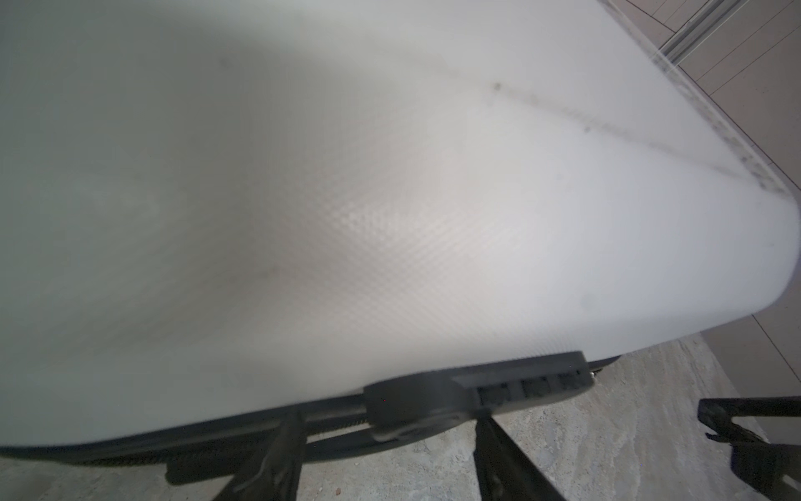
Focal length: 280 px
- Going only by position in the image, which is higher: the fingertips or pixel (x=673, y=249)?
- Pixel (x=673, y=249).
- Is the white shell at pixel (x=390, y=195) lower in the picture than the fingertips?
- No.
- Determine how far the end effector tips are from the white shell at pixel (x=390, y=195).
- About 3.0 in.
